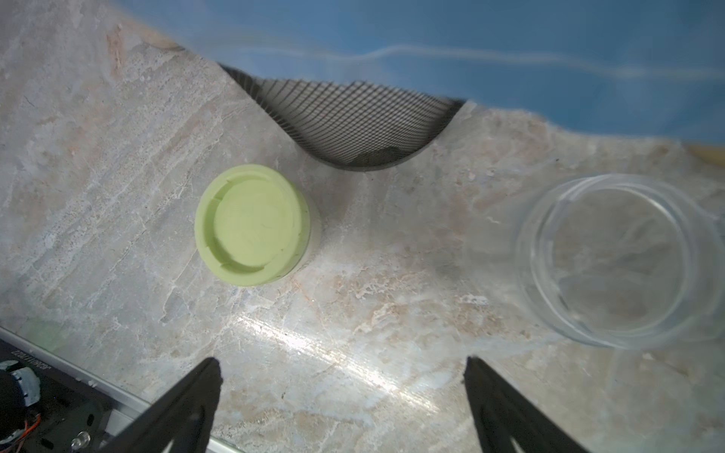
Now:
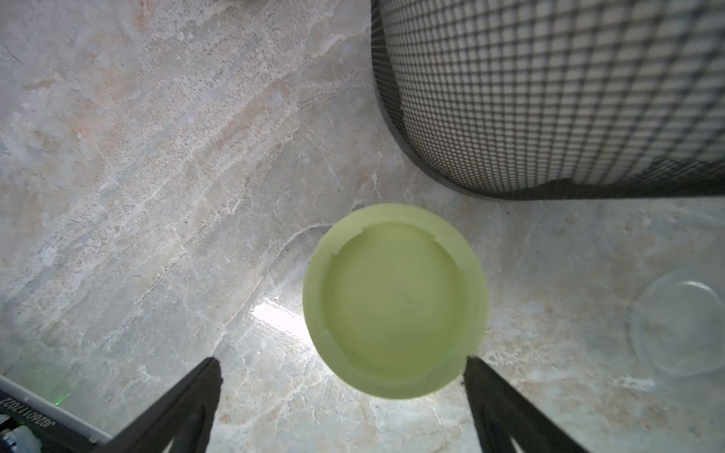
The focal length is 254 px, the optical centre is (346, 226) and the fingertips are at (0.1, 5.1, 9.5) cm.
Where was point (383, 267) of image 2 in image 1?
[246, 206]
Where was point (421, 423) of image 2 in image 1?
[319, 343]
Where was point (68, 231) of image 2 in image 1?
[64, 222]
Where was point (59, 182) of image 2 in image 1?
[58, 186]
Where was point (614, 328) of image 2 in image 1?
[456, 257]
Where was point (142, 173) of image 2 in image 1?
[116, 175]
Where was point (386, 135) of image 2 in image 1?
[282, 132]
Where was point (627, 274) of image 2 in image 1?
[461, 216]
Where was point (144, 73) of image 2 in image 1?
[117, 106]
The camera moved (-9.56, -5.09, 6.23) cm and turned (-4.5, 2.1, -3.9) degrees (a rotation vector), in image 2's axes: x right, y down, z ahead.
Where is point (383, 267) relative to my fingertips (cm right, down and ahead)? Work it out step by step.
Match in image 1: (246, 206)
Lens distortion: small
With the camera's turn undone = (246, 206) rotated by (4.5, -2.1, 3.9) degrees = (236, 178)
Parallax in x = 236 − 383 = -147 px
Pixels from centre = 236 − 346 = -110 px
Depth = (focal length × move right − pixels from centre × move ahead) ÷ parallax = (254 × (-9.56) − (-110) × 6.23) ÷ (-147) = (-2428.24 − (-685.3)) ÷ (-147) = -1742.94 ÷ (-147) = 11.9 cm
Right of the camera = (x − centre x) × depth ÷ focal length = (383 − 346) × 11.9 ÷ 254 = 1.7 cm
Down from the camera = (y − centre y) × depth ÷ focal length = (267 − 226) × 11.9 ÷ 254 = 1.9 cm
From the fingertips = (right, down, depth) − fingertips = (1.7, 1.9, 11.9) − (0.1, 5.1, 9.5) = (1.6, -3.2, 2.4) cm
Between the fingers? no
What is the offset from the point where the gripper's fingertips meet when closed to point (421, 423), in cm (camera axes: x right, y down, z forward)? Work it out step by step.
Match in image 1: (319, 343)
Lens distortion: small
With the camera's turn undone = (319, 343) rotated by (4.5, -2.1, 3.9) degrees = (304, 318)
Parallax in x = 304 − 421 = -117 px
Pixels from centre = 304 − 346 = -42 px
Depth = (focal length × move right − pixels from centre × move ahead) ÷ parallax = (254 × (-9.56) − (-42) × 6.23) ÷ (-117) = (-2428.24 − (-261.66)) ÷ (-117) = -2166.58 ÷ (-117) = 18.5 cm
Right of the camera ≈ 5.5 cm
Down from the camera ≈ 13.4 cm
From the fingertips = (right, down, depth) − fingertips = (5.5, 13.4, 18.5) − (0.1, 5.1, 9.5) = (5.4, 8.3, 9.0) cm
Between the fingers? no
